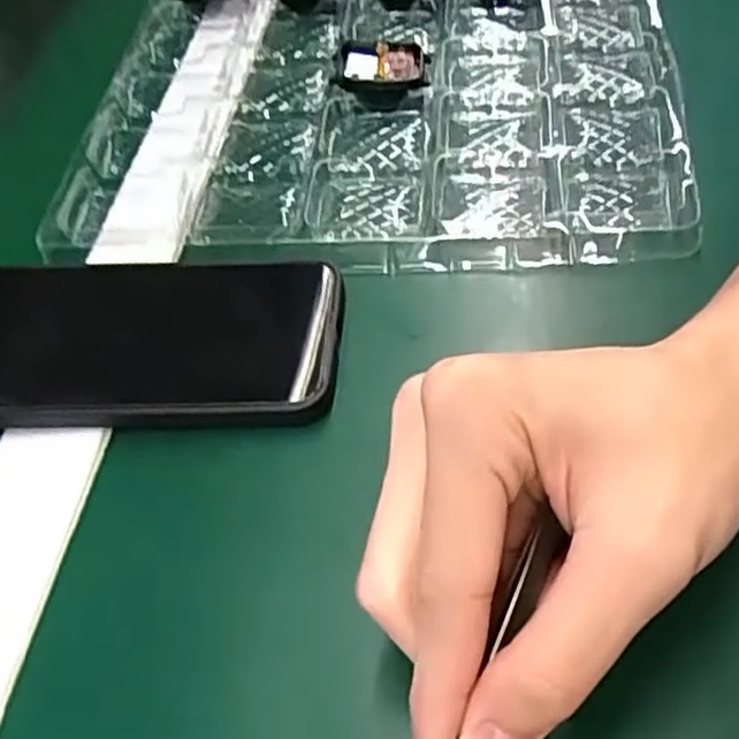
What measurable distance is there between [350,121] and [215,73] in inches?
3.77

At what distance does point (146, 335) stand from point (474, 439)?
0.183 meters

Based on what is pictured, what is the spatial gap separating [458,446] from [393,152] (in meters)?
0.242

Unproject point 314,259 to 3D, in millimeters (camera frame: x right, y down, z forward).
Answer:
(-21, -44, 335)

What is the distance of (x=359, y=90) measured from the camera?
41.2 centimetres

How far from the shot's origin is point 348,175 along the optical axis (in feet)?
1.258

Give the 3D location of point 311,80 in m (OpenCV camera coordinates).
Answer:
(-0.028, -0.148, 0.439)

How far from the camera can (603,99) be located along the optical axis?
392 mm

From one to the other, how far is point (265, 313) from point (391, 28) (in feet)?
0.768

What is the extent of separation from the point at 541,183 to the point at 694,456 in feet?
0.685

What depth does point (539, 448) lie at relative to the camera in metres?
0.177

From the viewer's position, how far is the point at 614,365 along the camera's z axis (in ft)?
0.624

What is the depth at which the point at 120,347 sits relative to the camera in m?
0.312

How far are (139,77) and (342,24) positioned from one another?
0.115 metres

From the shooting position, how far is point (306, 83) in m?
0.437

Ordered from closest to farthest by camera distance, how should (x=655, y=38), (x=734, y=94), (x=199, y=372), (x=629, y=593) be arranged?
(x=629, y=593), (x=199, y=372), (x=655, y=38), (x=734, y=94)

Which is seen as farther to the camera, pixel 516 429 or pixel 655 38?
pixel 655 38

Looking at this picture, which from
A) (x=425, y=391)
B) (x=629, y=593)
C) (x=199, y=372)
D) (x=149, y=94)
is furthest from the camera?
(x=149, y=94)

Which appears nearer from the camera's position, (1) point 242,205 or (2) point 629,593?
(2) point 629,593

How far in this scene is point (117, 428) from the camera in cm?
30.1

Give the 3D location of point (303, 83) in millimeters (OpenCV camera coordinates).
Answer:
(-32, -145, 437)

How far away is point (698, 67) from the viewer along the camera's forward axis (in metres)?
0.589
